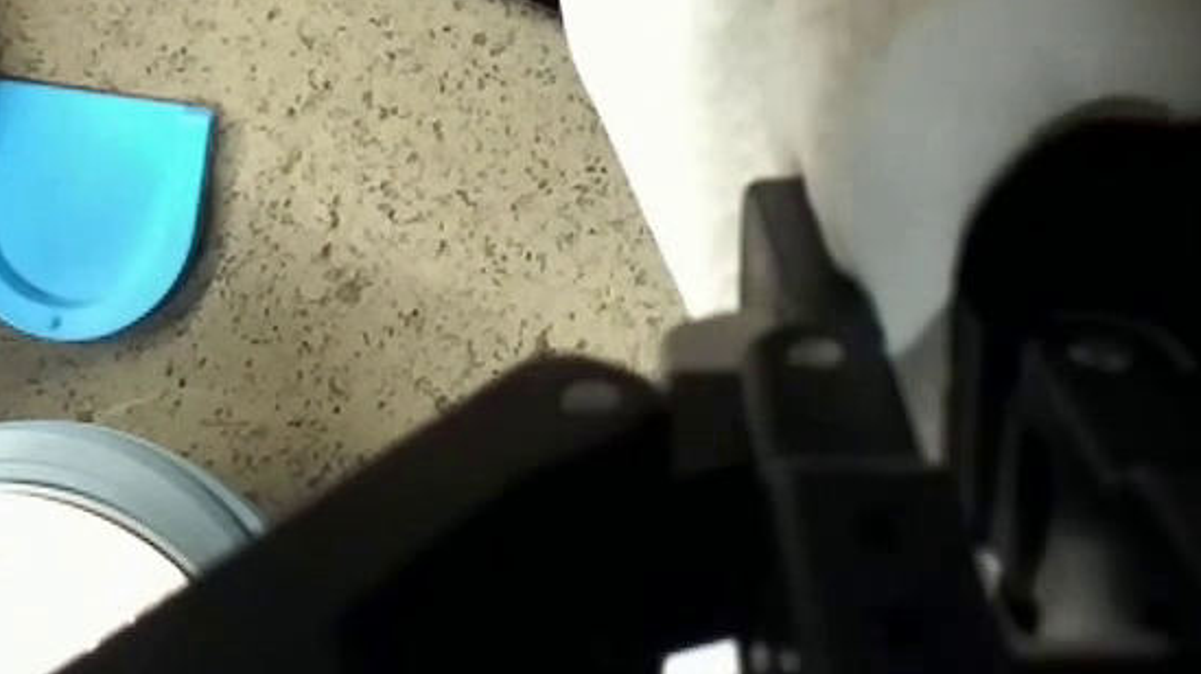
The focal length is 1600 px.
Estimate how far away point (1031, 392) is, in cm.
12.8
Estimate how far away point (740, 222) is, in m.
0.175
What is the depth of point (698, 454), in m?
0.123
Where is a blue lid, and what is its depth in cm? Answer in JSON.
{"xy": [82, 163], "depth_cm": 66.3}
